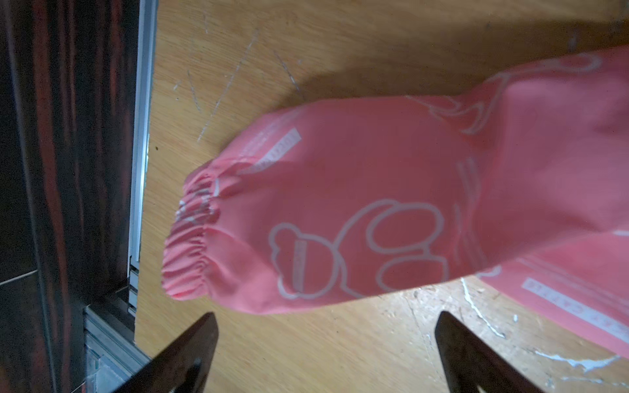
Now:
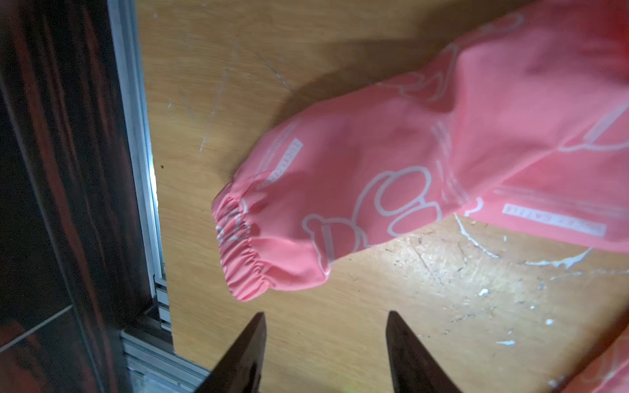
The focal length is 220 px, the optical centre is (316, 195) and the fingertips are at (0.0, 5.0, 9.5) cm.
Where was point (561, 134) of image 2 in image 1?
[617, 216]
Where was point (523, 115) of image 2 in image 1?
[574, 181]
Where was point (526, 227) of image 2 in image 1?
[546, 311]
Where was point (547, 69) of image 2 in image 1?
[619, 131]
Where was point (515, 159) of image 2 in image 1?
[552, 232]
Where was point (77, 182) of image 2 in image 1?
[70, 145]
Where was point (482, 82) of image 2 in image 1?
[532, 126]
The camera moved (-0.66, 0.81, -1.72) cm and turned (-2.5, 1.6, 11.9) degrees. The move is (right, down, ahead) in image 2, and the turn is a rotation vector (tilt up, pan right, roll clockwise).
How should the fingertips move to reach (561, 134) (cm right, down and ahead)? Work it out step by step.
Match in image 1: (617, 216)
Lens distortion: small
Without the rotation = (617, 216) rotated by (2.5, -1.6, -11.9) degrees = (598, 146)
Disparity in x = 598 - 561 = 37 px
Pixels from centre = 598 - 316 = 282 px
Depth = (focal length × move right - pixels from centre × move ahead) / disparity = (220 × (-0.66) - 282 × (-1.72)) / 37 = (-145.2 - (-485.04)) / 37 = 339.84 / 37 = 9.2 cm
Right of the camera ≈ 10.2 cm
Down from the camera ≈ -2.4 cm
Offset = (right, down, depth) - fingertips = (10.2, -2.4, 9.2) - (0.0, 5.0, 9.5) = (10.2, -7.4, -0.3) cm
Between the fingers? no
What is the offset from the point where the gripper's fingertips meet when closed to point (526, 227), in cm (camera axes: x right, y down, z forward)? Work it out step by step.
Match in image 1: (546, 311)
Lens distortion: small, but non-square pixels can throw off triangulation
Depth ≈ 12.2 cm
Right of the camera ≈ 11.6 cm
Down from the camera ≈ 1.6 cm
Offset = (right, down, depth) - fingertips = (11.6, 1.6, 12.2) - (0.0, 5.0, 9.5) = (11.6, -3.4, 2.7) cm
Between the fingers? no
